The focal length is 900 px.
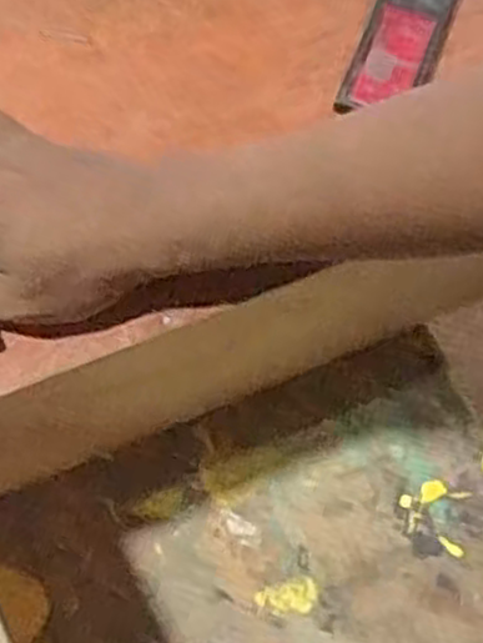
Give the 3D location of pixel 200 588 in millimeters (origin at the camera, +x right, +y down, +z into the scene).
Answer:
(-29, 182, 617)

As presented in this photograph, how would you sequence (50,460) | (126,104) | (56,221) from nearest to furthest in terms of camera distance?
(56,221)
(126,104)
(50,460)

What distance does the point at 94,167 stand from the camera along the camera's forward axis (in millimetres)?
447

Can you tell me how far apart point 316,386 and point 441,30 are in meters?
0.27

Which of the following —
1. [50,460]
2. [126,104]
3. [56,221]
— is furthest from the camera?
[50,460]

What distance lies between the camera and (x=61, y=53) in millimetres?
523

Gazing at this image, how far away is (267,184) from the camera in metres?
0.42

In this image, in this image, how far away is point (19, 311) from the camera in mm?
437

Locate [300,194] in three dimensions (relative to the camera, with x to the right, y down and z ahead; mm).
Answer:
(26, -58, 413)

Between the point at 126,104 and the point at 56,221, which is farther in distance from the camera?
the point at 126,104

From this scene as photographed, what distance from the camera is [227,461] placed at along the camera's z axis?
25.53 inches

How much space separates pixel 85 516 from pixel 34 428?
71mm

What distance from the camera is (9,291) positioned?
0.43m

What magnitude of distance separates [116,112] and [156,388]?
0.23 meters

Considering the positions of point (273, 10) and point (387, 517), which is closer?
point (273, 10)

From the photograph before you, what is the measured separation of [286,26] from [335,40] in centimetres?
3.0

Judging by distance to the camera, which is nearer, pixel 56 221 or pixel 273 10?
pixel 56 221

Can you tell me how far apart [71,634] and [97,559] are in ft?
0.17

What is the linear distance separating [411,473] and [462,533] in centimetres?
5.2

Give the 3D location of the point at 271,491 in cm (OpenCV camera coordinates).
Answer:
(2.0, 12.0, 64.3)

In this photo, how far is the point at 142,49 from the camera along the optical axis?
0.53 metres

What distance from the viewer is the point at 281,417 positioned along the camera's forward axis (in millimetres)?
660

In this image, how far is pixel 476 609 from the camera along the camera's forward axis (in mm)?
624
